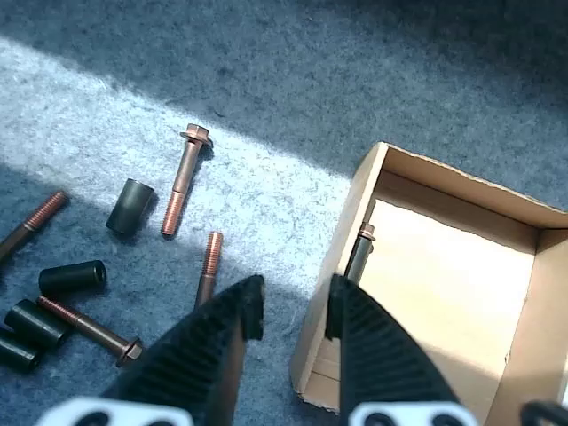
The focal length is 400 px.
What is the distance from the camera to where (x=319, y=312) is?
0.746 ft

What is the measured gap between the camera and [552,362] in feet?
0.797

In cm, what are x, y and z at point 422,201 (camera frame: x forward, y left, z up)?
(28.2, -9.0, 0.9)

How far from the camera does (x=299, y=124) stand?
0.279 meters

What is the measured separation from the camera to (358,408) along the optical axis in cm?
7.6

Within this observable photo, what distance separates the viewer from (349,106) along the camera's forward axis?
28.3 centimetres

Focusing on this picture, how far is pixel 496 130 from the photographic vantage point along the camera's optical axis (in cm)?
29.3

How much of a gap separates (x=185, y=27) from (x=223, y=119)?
0.224 ft

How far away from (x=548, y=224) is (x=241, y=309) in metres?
0.247

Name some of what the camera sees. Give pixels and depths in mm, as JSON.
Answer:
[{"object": "box", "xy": [440, 174], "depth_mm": 249}]

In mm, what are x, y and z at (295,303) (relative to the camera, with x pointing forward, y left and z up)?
(270, -1, -60)

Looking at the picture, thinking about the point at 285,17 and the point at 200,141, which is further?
the point at 285,17

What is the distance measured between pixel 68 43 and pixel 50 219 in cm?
11.7

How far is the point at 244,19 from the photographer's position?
0.919 feet

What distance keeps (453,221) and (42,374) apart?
28.8cm

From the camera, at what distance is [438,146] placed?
0.945ft
